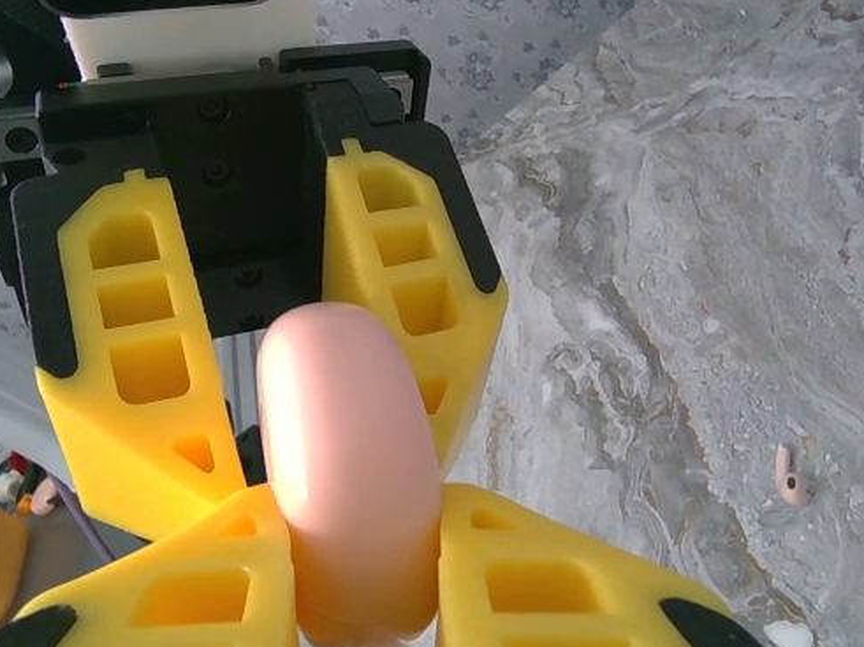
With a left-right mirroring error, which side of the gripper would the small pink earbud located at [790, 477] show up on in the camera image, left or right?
left
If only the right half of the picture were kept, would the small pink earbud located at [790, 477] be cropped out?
no
